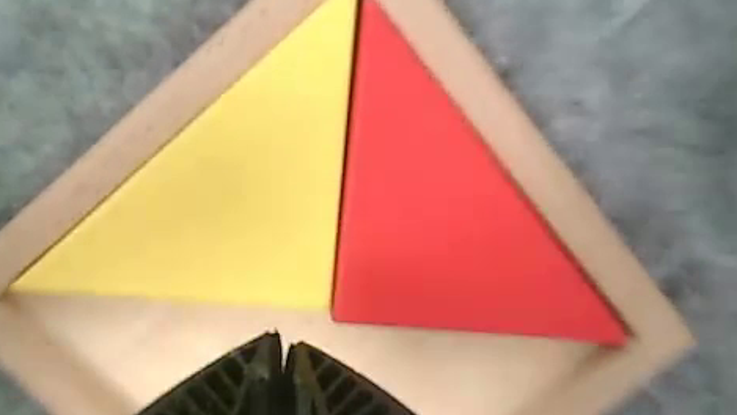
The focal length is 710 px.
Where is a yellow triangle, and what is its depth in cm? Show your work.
Position in the image: (225, 220)
Edges: (181, 133), (329, 297)
Size in the image = √((329 - 181)² + (297 - 133)²) = 221 px
Real size ≈ 4.7 cm
Distance from the camera = focal length × real size / size in the image = 710 × 4.7 / 221 = 15.1 cm
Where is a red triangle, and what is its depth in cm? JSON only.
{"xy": [445, 246], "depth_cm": 15.4}
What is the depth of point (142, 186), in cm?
15.0
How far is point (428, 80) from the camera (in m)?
0.146
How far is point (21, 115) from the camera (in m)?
0.153
